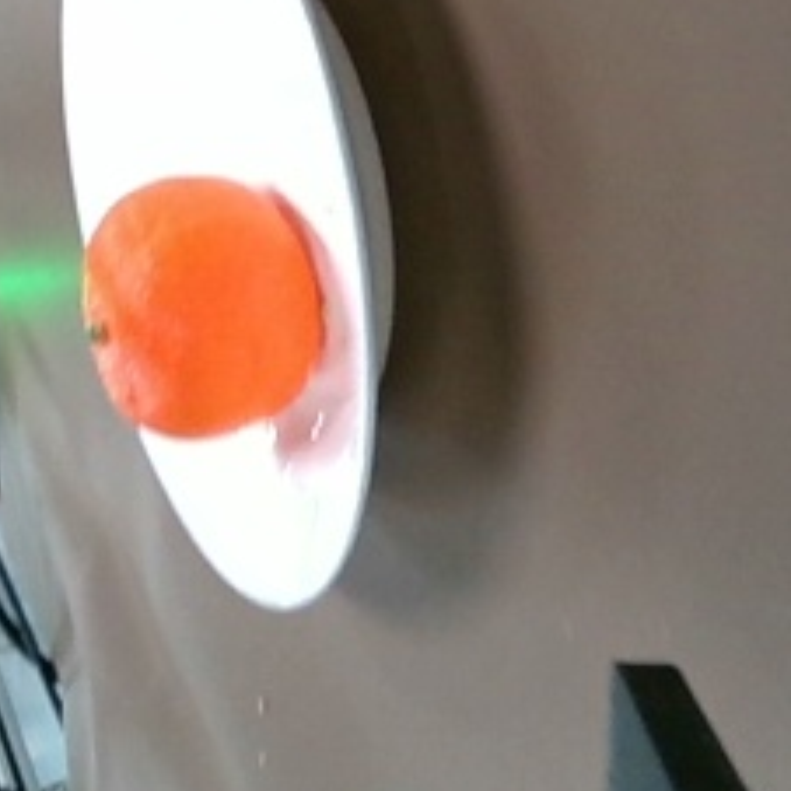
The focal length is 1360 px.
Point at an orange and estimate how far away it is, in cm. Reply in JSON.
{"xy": [204, 299], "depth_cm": 35.2}
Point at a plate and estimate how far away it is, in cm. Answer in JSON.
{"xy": [204, 61], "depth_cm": 39.8}
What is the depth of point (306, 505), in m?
0.355
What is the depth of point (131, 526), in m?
0.615
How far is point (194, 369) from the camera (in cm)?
35.5
